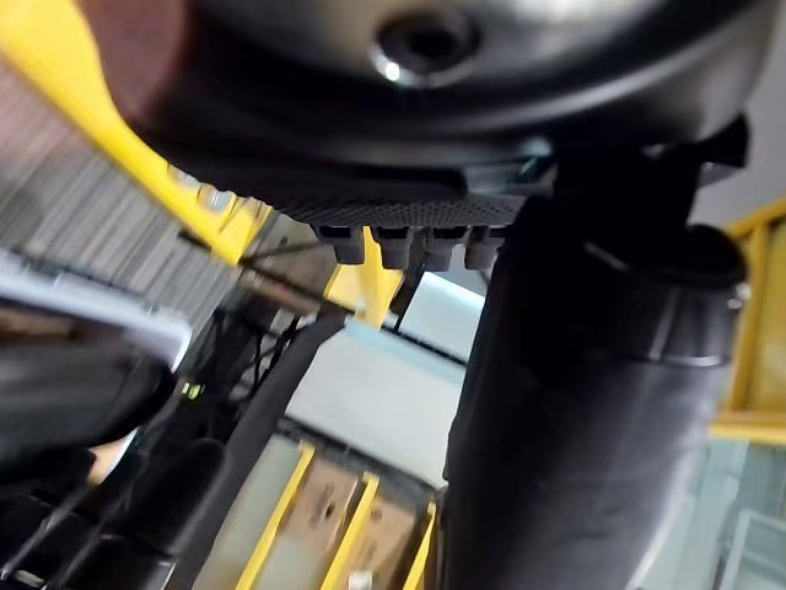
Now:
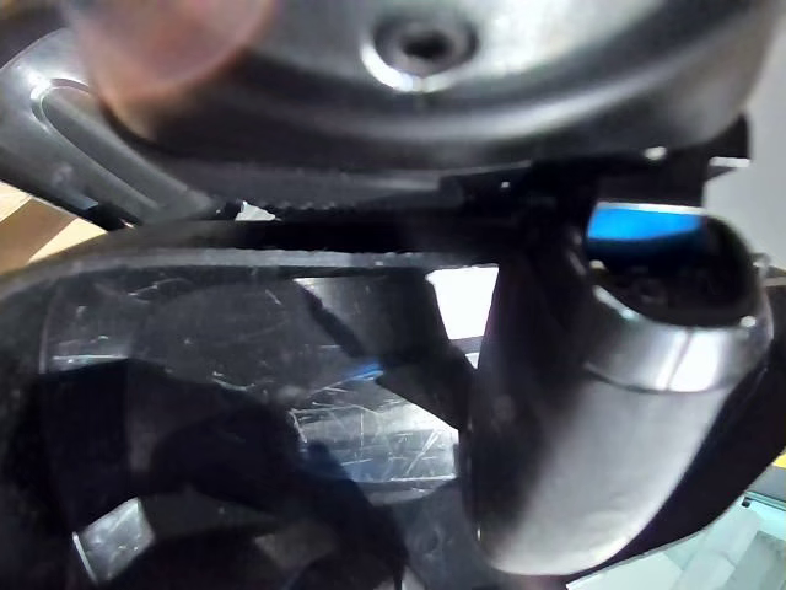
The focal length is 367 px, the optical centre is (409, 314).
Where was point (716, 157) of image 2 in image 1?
on the gripper
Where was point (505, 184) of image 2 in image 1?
on the gripper
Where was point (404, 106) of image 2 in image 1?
moved
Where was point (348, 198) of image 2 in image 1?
moved
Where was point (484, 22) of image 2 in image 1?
moved
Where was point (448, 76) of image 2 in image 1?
moved
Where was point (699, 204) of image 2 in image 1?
moved
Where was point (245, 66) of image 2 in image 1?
on the gripper
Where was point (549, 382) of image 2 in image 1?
on the gripper
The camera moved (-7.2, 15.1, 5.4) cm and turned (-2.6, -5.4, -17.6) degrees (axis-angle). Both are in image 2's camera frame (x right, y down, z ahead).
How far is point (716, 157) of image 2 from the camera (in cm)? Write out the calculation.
Match in image 1: it moves with the camera, so can't triangulate
Depth by eye ~ 5.0 cm
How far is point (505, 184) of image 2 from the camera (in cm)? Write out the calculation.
Match in image 1: it moves with the camera, so can't triangulate
Depth by eye ~ 5.9 cm
